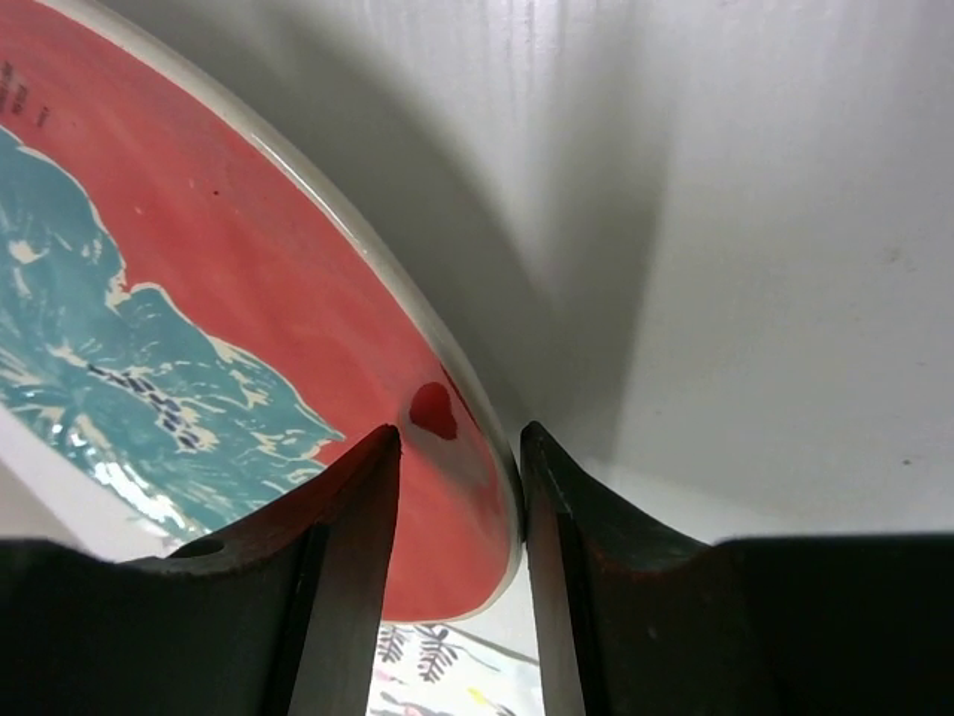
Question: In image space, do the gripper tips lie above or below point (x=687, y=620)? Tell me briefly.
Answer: The gripper tips appear above point (x=687, y=620) in the image.

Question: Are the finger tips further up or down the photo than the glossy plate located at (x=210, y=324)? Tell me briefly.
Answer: The finger tips are further down in the photo.

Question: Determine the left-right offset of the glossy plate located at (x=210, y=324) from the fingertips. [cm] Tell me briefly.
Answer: Around 7.0 cm left.

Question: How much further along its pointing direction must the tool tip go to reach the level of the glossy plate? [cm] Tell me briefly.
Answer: Still 3.3 cm.

